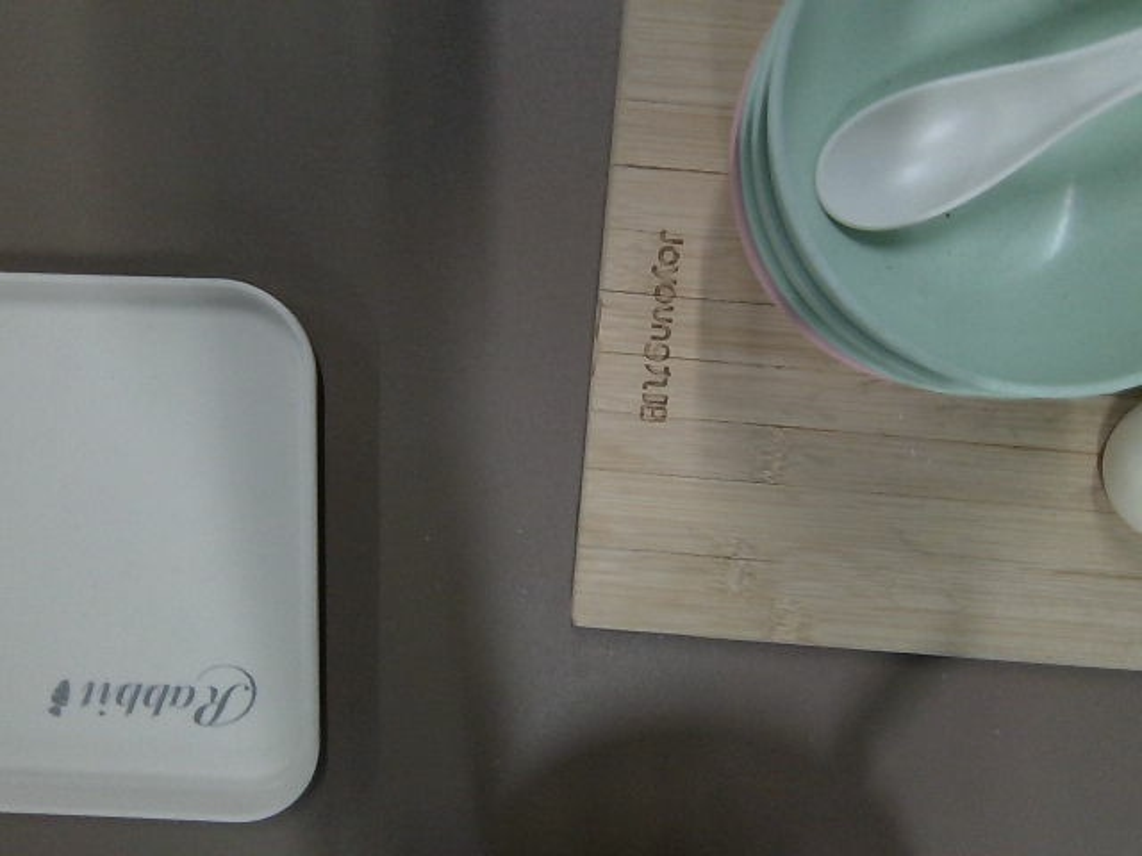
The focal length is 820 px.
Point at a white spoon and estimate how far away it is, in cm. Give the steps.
Location: (944, 143)
Edges: (967, 74), (1002, 181)
Size in the image = √((1002 − 967)² + (181 − 74)²) = 113 px
Physical size ≈ 3.1 cm
Depth = focal length × physical size / size in the image = 820 × 3.1 / 113 = 22.5 cm
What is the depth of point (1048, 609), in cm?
32.0
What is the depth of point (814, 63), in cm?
21.6
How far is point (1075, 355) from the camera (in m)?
0.211
